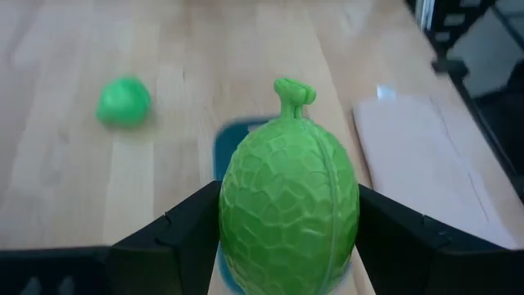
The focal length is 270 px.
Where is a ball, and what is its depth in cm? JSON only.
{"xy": [290, 191], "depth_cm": 7.4}
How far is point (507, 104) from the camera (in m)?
0.618
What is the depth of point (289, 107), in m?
0.092
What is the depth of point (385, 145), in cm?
30.8
